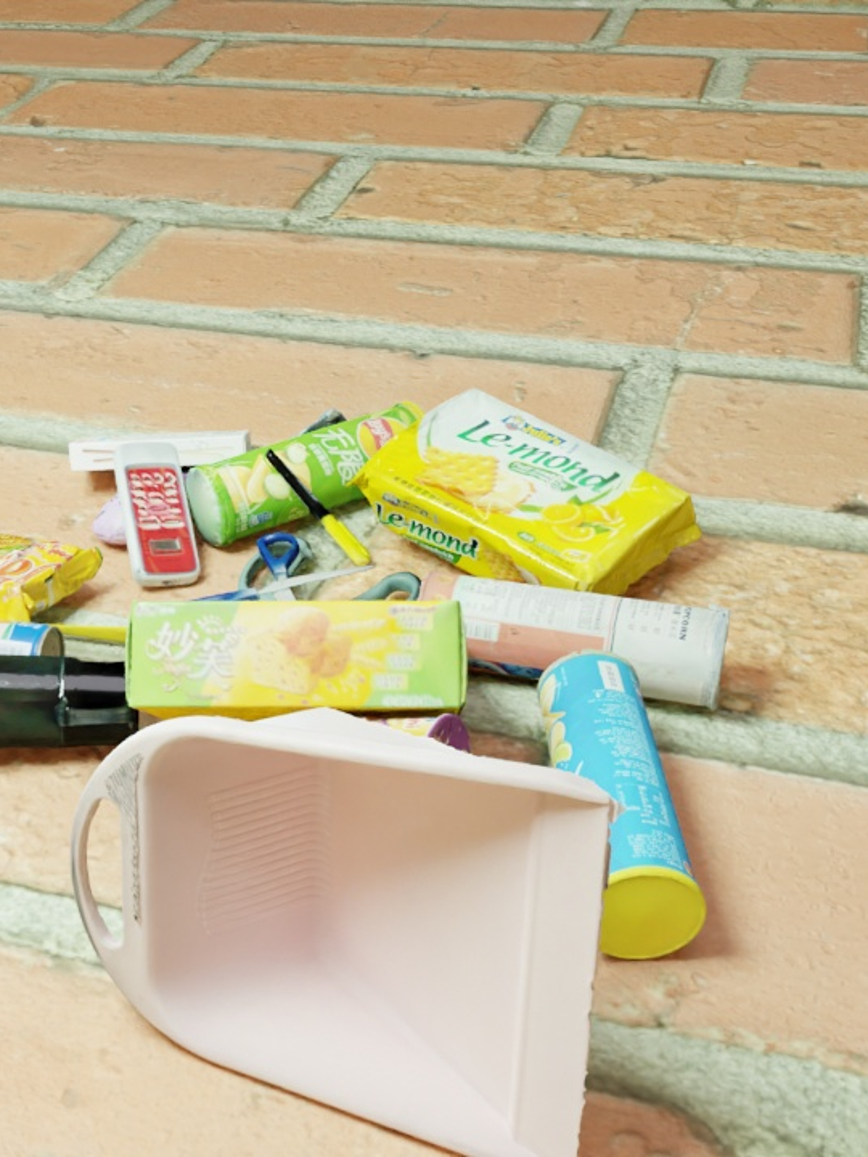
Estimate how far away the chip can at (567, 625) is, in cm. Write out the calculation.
Opposite edges: (462, 625), (723, 659)
Physical size parallel to the image plane ≈ 18.7 cm
Apparent size = √((723 - 462)² + (659 - 625)²) = 263 px
Focal length ≈ 1470 px
Depth = focal length · physical size / apparent size = 1470 · 18.7 / 263 = 104.5 cm
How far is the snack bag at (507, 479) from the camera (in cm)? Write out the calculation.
Opposite edges: (390, 440), (653, 569)
Physical size parallel to the image plane ≈ 23.4 cm
Apparent size = √((653 - 390)² + (569 - 440)²) = 293 px
Depth = focal length · physical size / apparent size = 1470 · 23.4 / 293 = 117.4 cm
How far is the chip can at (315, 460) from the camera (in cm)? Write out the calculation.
Opposite edges: (186, 493), (420, 418)
Physical size parallel to the image plane ≈ 21.1 cm
Apparent size = √((420 - 186)² + (493 - 418)²) = 246 px
Depth = focal length · physical size / apparent size = 1470 · 21.1 / 246 = 126.1 cm
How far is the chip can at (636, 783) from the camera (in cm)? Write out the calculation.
Opposite edges: (577, 653), (661, 957)
Physical size parallel to the image plane ≈ 19.7 cm
Apparent size = √((661 - 577)² + (957 - 653)²) = 315 px
Depth = focal length · physical size / apparent size = 1470 · 19.7 / 315 = 91.9 cm
